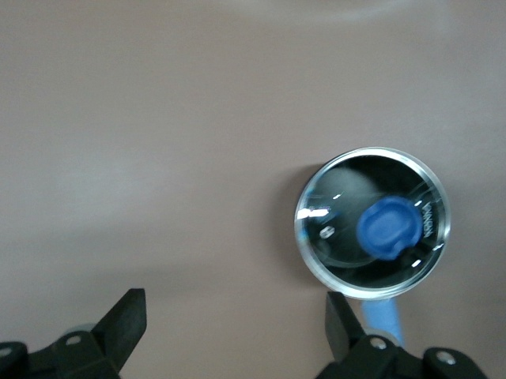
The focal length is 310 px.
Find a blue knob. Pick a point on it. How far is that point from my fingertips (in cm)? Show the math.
Where the fingertips would meet: at (236, 308), depth ≈ 16.4 cm
Blue knob: at (390, 225), depth ≈ 34.4 cm
Ahead = object depth − fingertip depth = 34.4 − 16.4 = 18.0 cm
Right of the fingertips ≈ 16.3 cm
Down from the fingertips ≈ -2.6 cm
Distance = √(ahead² + right² + down²) = √(18.0² + 16.3² + (-2.6)²) = 24.4 cm
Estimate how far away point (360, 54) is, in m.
0.431
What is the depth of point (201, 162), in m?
0.440
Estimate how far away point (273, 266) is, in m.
0.437
